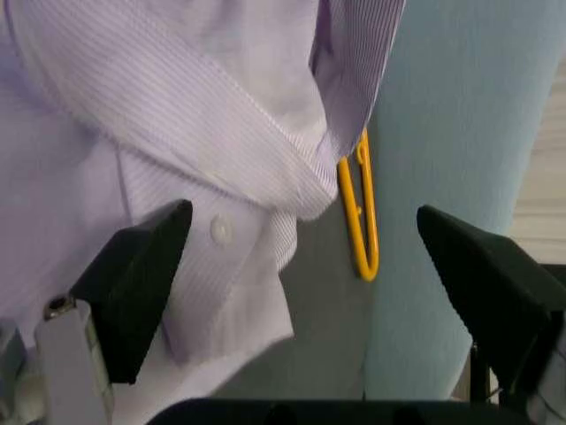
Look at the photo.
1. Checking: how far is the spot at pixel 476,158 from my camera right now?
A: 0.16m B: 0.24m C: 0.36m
C
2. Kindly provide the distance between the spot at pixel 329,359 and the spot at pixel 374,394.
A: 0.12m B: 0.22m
A
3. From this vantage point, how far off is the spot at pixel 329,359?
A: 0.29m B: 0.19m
A
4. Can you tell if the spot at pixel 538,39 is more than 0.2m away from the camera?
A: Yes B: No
A
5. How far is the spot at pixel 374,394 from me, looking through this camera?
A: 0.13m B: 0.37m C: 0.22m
B
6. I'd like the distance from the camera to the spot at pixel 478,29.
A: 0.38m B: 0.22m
A
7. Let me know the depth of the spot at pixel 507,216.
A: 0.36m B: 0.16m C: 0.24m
A
